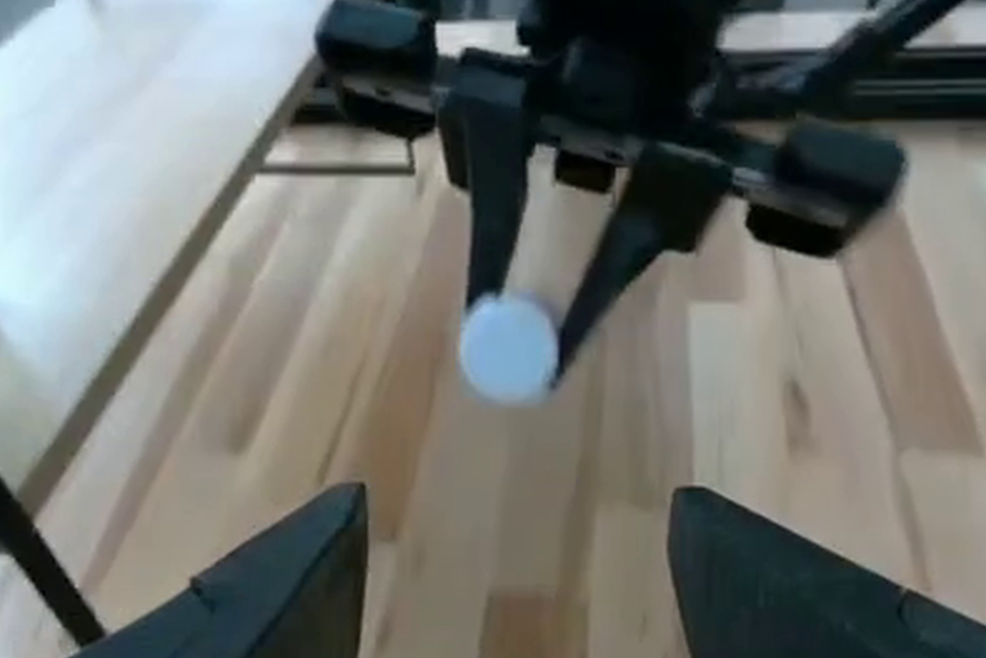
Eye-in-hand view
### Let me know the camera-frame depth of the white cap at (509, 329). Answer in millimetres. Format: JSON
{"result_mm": 258}

